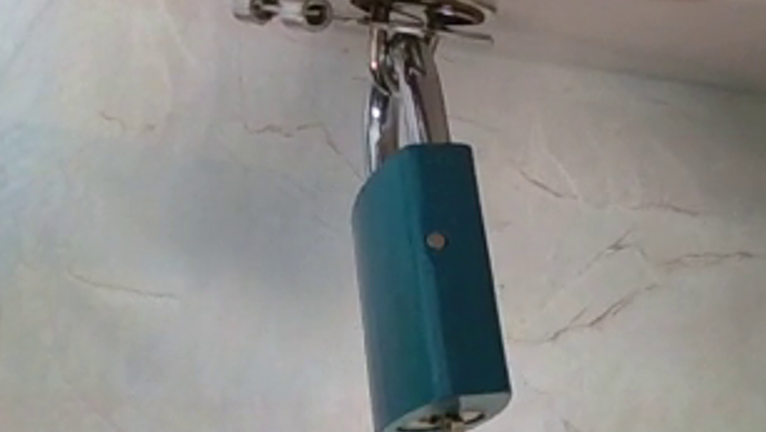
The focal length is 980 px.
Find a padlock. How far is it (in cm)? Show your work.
Pixel: (427, 293)
Edges: (398, 34), (444, 428)
Size in pixels = √((444 − 398)² + (428 − 34)²) = 397 px
True size ≈ 3.8 cm
Distance from the camera = focal length × true size ÷ size in pixels = 980 × 3.8 ÷ 397 = 9.4 cm
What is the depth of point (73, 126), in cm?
34.9
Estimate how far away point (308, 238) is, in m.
0.218
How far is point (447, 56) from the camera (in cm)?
19.0
